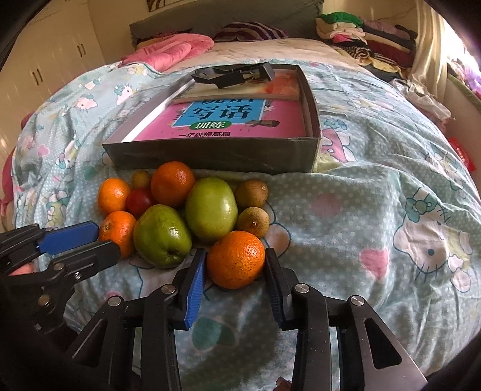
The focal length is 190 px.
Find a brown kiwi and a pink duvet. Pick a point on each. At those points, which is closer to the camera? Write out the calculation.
Brown kiwi: at (252, 220), depth ≈ 12.7 cm
Pink duvet: at (162, 54), depth ≈ 54.7 cm
Compare the depths: 12.7 < 54.7
Answer: brown kiwi
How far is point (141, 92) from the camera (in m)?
0.394
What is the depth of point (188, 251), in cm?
12.6
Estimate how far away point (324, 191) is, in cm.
13.1
